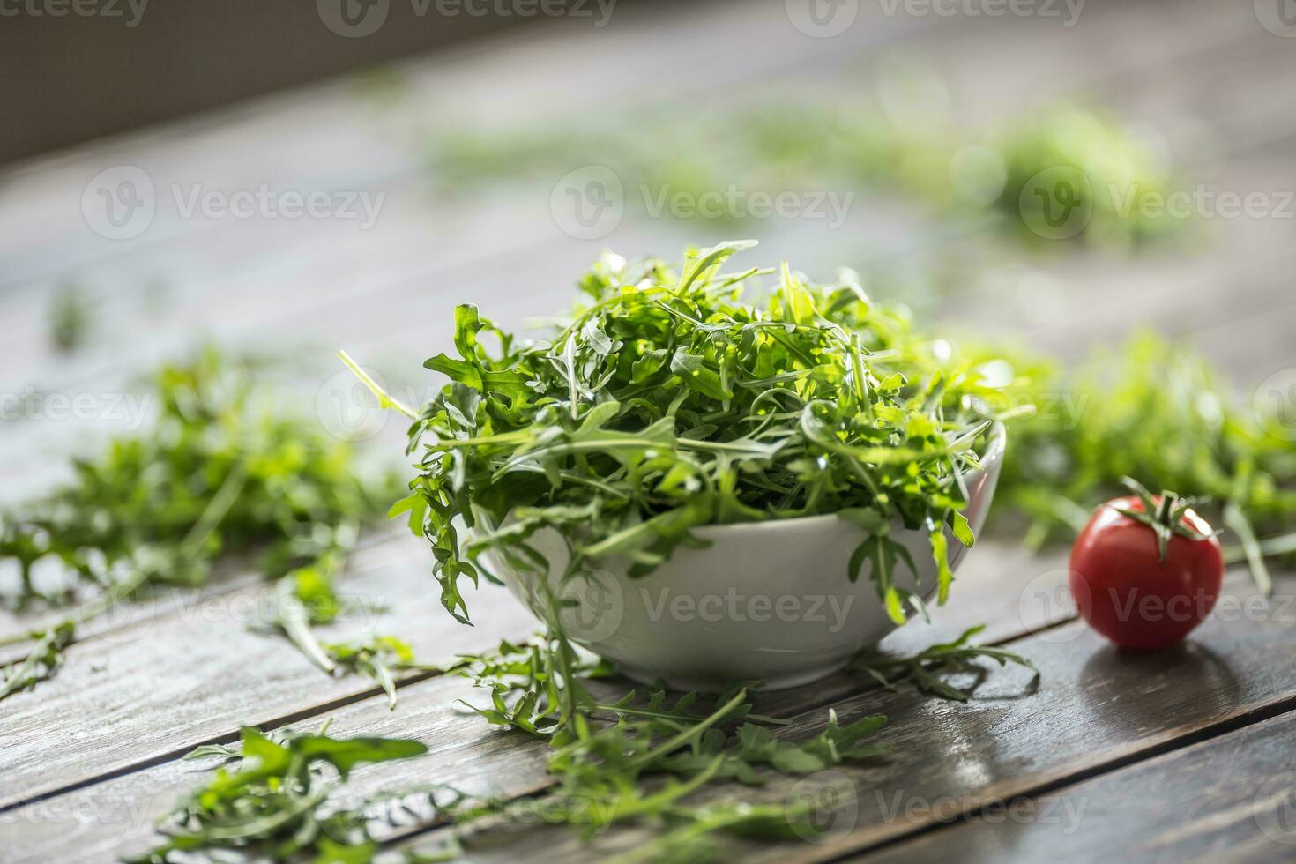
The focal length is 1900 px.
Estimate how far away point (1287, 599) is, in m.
0.53
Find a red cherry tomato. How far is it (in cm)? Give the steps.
Location: (1146, 570)
Edges: (1116, 643), (1176, 496)
Apparent size = sqrt((1176 - 1116)**2 + (643 - 496)**2) = 159 px
True size ~ 4.2 cm
Depth = focal length * true size / apparent size = 1900 * 4.2 / 159 = 50.2 cm
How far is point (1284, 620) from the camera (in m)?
0.52
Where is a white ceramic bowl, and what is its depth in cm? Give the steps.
Location: (741, 598)
Edges: (540, 617), (963, 554)
Apparent size = sqrt((963 - 540)**2 + (617 - 554)**2) = 428 px
True size ~ 10.2 cm
Depth = focal length * true size / apparent size = 1900 * 10.2 / 428 = 45.3 cm
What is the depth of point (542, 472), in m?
0.45
